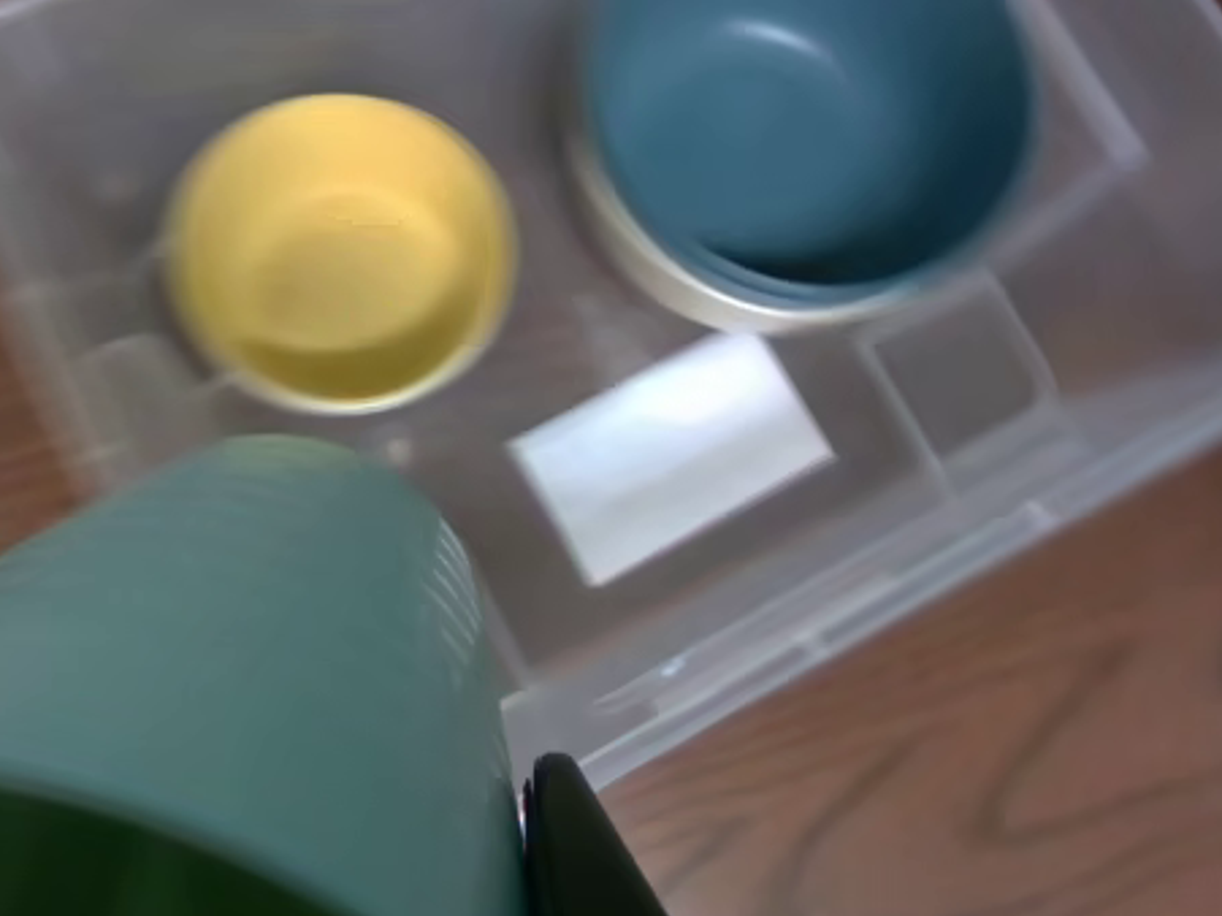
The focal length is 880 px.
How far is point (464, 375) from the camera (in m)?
0.381
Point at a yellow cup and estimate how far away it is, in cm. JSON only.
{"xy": [342, 226], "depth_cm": 37.0}
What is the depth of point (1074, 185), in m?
0.431
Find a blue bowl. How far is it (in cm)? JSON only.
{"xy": [806, 123], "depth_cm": 37.3}
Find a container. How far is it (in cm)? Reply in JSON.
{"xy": [789, 481], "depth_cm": 38.6}
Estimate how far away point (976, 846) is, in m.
0.367
